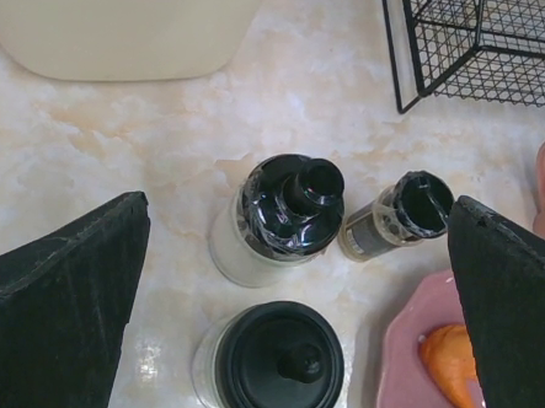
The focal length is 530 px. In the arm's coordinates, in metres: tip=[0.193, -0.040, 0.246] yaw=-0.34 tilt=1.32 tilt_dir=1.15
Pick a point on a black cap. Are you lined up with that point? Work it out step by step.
Black cap: pixel (278, 358)
Going straight down, the gripper lands at: (191, 312)
Offset right in the image ≈ 0.031 m
Offset up in the image ≈ -0.034 m
Image right, in the arm's axes = (cos(yaw), sin(yaw)) = (cos(-0.34), sin(-0.34)) = (0.943, -0.333)
Image up, in the arm's axes = (-sin(yaw), cos(yaw)) = (0.333, 0.943)
Move = offset right * image right + offset up * image up = 0.031 * (0.943, -0.333) + (-0.034) * (0.333, 0.943) = (0.018, -0.042) m
New position = tip + move = (0.193, -0.040) + (0.018, -0.042) = (0.211, -0.082) m
Distance to move = sqrt(0.018^2 + (-0.042)^2) = 0.046 m
Lined up (within 0.02 m)? 0.046 >= 0.02, so no
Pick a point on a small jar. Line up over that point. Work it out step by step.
Small jar: pixel (401, 219)
Going straight down, the gripper lands at: (191, 312)
Offset right in the image ≈ 0.107 m
Offset up in the image ≈ 0.044 m
Image right, in the arm's axes = (cos(yaw), sin(yaw)) = (cos(-0.34), sin(-0.34)) = (0.943, -0.333)
Image up, in the arm's axes = (-sin(yaw), cos(yaw)) = (0.333, 0.943)
Move = offset right * image right + offset up * image up = 0.107 * (0.943, -0.333) + 0.044 * (0.333, 0.943) = (0.116, 0.006) m
New position = tip + move = (0.193, -0.040) + (0.116, 0.006) = (0.309, -0.034) m
Distance to move = sqrt(0.116^2 + 0.006^2) = 0.116 m
Lined up to begin with (within 0.02 m)? 0.116 >= 0.02, so no
